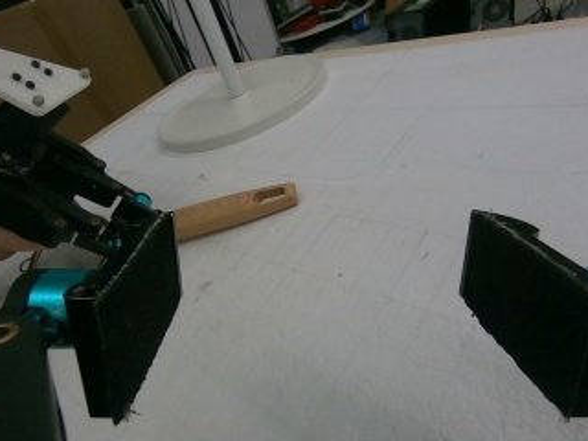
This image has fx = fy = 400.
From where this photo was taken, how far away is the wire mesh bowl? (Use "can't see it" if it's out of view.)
can't see it
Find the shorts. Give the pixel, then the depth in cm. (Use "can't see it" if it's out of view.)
can't see it
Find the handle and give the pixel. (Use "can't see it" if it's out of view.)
column 234, row 208
